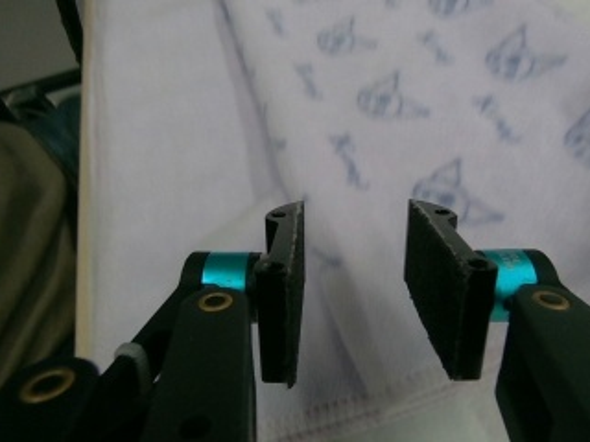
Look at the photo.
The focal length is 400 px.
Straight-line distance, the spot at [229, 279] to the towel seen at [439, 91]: 148 mm.
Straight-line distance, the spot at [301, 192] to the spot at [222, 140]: 54 mm.
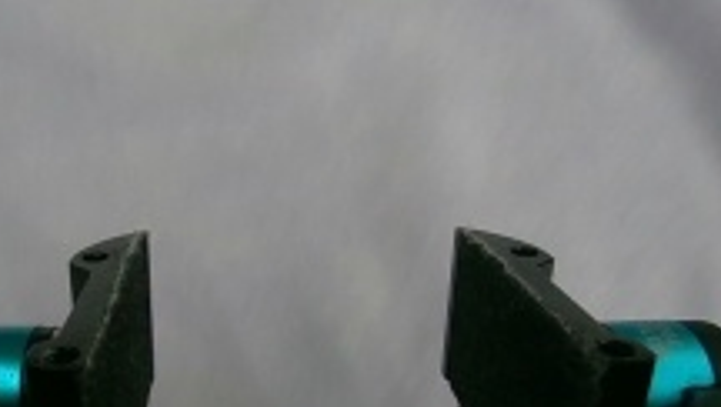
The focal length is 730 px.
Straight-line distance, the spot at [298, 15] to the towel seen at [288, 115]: 34 mm.
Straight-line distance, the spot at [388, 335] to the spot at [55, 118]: 96 mm.
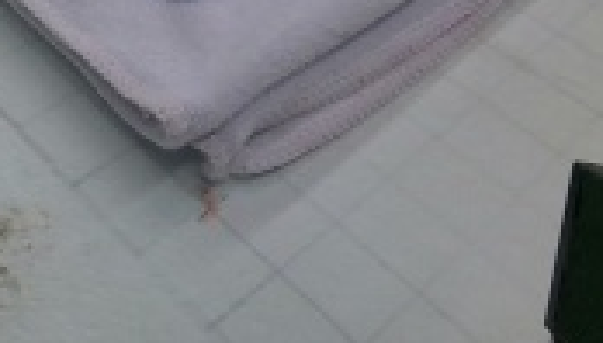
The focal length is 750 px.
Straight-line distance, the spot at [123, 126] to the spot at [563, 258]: 111 mm.
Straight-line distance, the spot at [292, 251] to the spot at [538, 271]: 52 mm.
